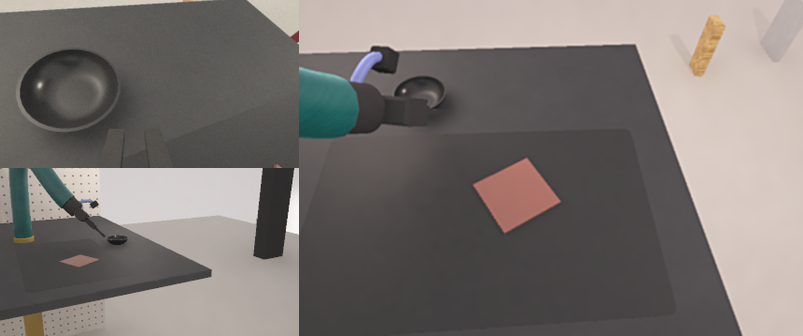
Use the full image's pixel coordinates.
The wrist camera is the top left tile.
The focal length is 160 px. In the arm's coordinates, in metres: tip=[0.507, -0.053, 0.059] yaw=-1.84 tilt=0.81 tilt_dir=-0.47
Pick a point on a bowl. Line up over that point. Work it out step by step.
Bowl: at (68, 89)
Where the gripper would land, going straight down: (125, 145)
Offset right in the image ≈ -0.068 m
Offset up in the image ≈ 0.059 m
Image right, in the arm's axes = (cos(yaw), sin(yaw)) = (cos(-1.84), sin(-1.84)) = (-0.266, -0.964)
Image up, in the arm's axes = (-sin(yaw), cos(yaw)) = (0.964, -0.266)
Move = offset right × image right + offset up × image up = -0.068 × (-0.266, -0.964) + 0.059 × (0.964, -0.266) = (0.075, 0.050) m
New position = tip + move = (0.507, -0.053) + (0.075, 0.050) = (0.582, -0.003) m
Length of the move = √(0.075² + 0.050²) = 0.090 m
Lined up already (within 0.02 m)? 0.090 ≥ 0.02, so no
